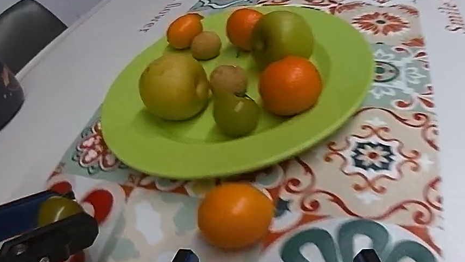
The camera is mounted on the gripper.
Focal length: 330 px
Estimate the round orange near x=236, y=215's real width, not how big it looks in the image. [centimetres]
3.5 cm.
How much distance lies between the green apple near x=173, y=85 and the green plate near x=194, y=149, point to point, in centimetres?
4.7 cm.
